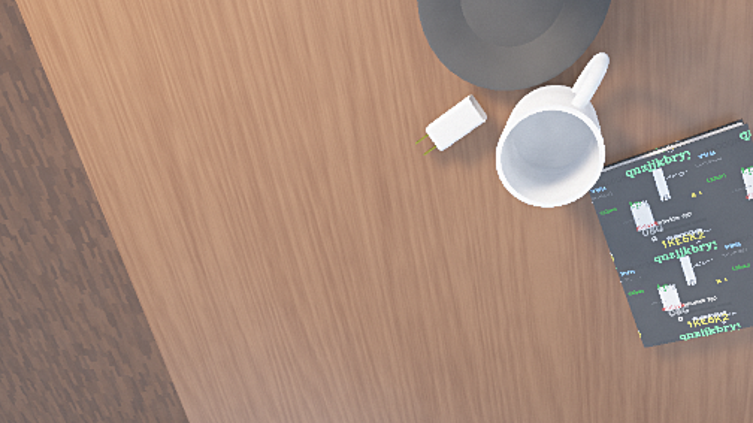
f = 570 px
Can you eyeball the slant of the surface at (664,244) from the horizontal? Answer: 0°
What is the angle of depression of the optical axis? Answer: 63°
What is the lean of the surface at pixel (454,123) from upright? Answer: 89°
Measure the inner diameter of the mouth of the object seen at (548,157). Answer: 2.7 inches
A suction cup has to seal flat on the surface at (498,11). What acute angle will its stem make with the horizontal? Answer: 90°
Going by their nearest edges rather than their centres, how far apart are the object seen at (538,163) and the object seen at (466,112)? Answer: 0.8 inches
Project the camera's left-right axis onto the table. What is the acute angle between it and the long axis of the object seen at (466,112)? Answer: 39°
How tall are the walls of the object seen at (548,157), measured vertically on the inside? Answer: 3.4 inches
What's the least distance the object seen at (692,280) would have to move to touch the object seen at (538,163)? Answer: 0.4 inches
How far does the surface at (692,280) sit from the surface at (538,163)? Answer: 6.6 inches
